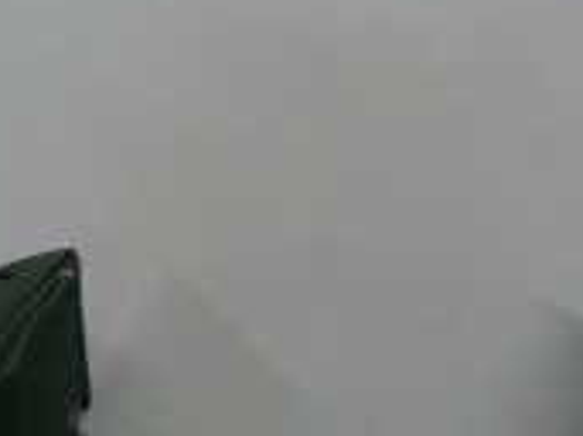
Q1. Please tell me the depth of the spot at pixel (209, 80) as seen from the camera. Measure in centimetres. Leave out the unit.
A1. 13.6

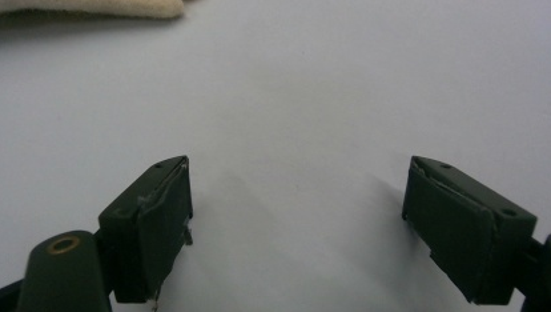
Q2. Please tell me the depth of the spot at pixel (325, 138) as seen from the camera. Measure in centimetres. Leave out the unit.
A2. 12.6

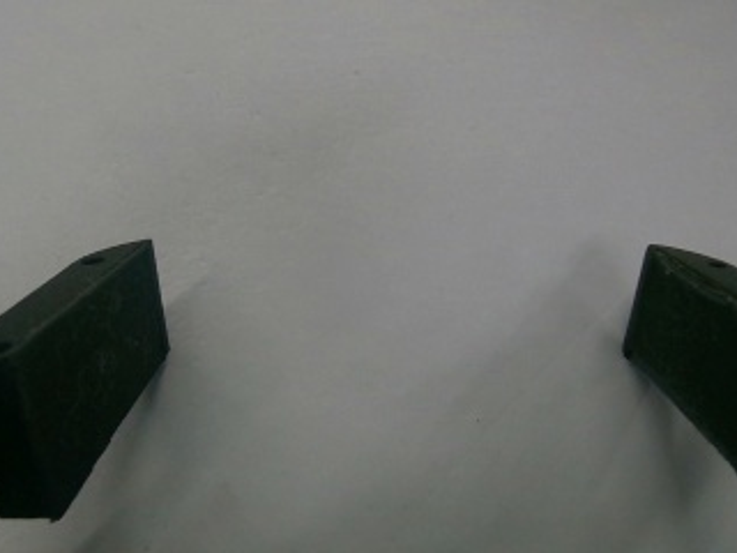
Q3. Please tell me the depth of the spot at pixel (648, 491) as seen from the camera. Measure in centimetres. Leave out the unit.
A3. 8.9

